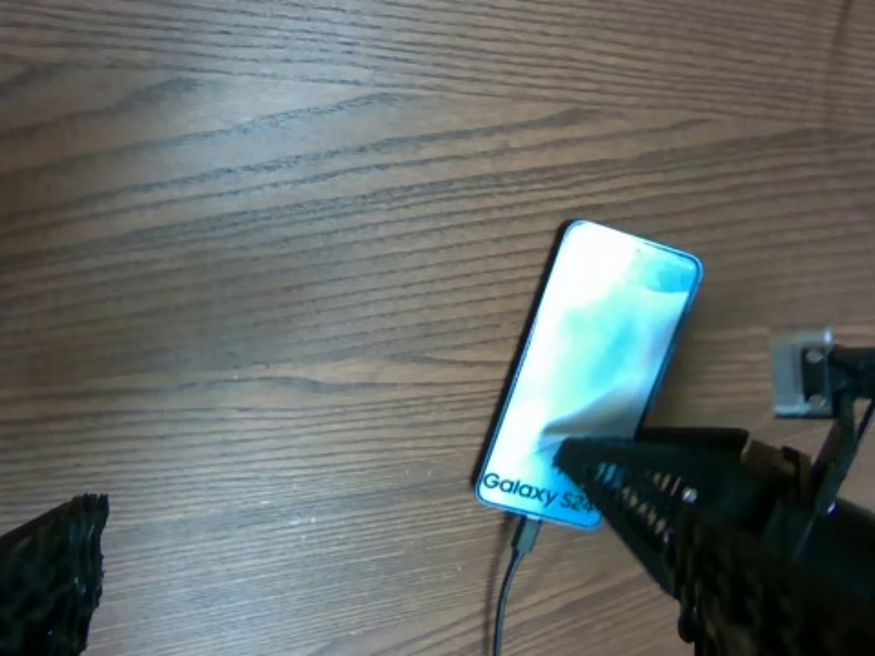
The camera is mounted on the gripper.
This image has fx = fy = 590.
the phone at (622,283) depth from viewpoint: 31.4 centimeters
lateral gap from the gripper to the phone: Right: 11.9 centimeters
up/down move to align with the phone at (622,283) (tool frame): Down: 4.4 centimeters
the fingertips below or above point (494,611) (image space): Above
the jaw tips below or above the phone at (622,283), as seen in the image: Below
